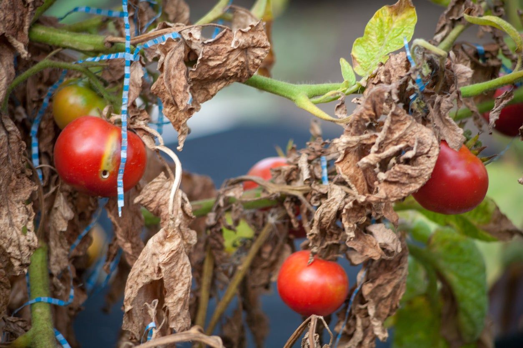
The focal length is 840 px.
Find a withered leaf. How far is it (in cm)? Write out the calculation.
Location: (162, 273)
Opposite edges: (138, 336), (185, 197)
Span in pixels = sqrt((185 - 138)**2 + (336 - 197)**2) = 147 px
Actual span ~ 9.6 cm
Depth = focal length * actual span / span in pixels = 840 * 9.6 / 147 = 54.9 cm
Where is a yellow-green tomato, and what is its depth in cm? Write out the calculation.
Location: (75, 103)
Opposite edges: (53, 108), (102, 98)
Span in pixels = sqrt((102 - 53)**2 + (108 - 98)**2) = 50 px
Actual span ~ 3.7 cm
Depth = focal length * actual span / span in pixels = 840 * 3.7 / 50 = 62.2 cm
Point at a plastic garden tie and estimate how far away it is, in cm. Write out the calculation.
Location: (37, 125)
Opposite edges: (38, 178), (62, 71)
Span in pixels = sqrt((62 - 38)**2 + (178 - 71)**2) = 110 px
Actual span ~ 8.1 cm
Depth = focal length * actual span / span in pixels = 840 * 8.1 / 110 = 61.9 cm
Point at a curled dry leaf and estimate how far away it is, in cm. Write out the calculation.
Location: (205, 70)
Opposite edges: (162, 100), (262, 28)
Span in pixels = sqrt((262 - 162)**2 + (100 - 28)**2) = 123 px
Actual span ~ 8.1 cm
Depth = focal length * actual span / span in pixels = 840 * 8.1 / 123 = 55.3 cm
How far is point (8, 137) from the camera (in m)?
0.56
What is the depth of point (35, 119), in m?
0.63
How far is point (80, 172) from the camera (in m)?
0.56
